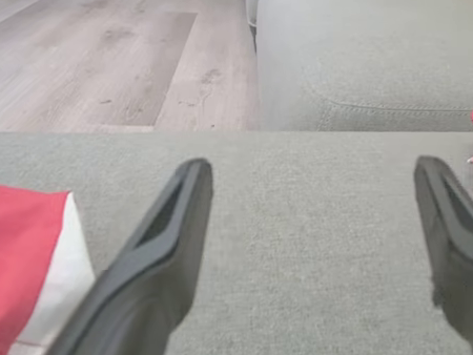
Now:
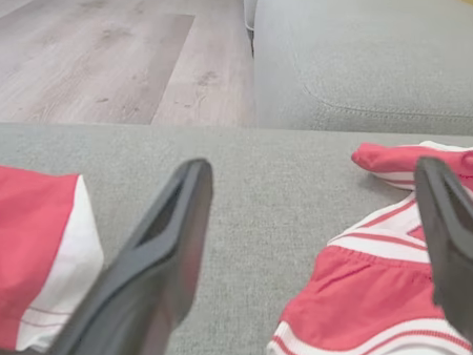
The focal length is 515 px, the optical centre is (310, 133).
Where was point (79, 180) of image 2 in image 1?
[69, 198]
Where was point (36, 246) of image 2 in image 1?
[22, 273]
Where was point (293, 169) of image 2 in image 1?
[298, 175]
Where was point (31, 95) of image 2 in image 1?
[33, 98]
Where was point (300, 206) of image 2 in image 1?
[306, 215]
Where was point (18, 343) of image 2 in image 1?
out of view
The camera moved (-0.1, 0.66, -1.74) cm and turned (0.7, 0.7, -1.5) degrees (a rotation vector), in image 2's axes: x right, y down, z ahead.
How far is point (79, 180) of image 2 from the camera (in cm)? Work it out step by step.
Same point in image 1: (69, 198)
Lens distortion: small
Corrected for the turn = (69, 198) rotated by (-0.7, -0.7, 1.5) degrees = (59, 198)
Parallax in x = 59 - 79 = -20 px
Pixels from centre = 59 - 310 = -251 px
Depth = (focal length * move right - pixels from centre * move ahead) / parallax = (515 * (-0.1) - (-251) * (-1.74)) / (-20) = (-51.5 - 436.74) / (-20) = -488.24 / (-20) = 24.4 cm
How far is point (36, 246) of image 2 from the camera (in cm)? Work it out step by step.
Same point in image 1: (22, 273)
Lens distortion: small
Corrected for the turn = (22, 273) rotated by (-0.7, -0.7, 1.5) degrees = (9, 273)
Parallax in x = 9 - 36 = -27 px
Pixels from centre = 9 - 310 = -301 px
Depth = (focal length * move right - pixels from centre * move ahead) / parallax = (515 * (-0.1) - (-301) * (-1.74)) / (-27) = (-51.5 - 523.74) / (-27) = -575.24 / (-27) = 21.3 cm
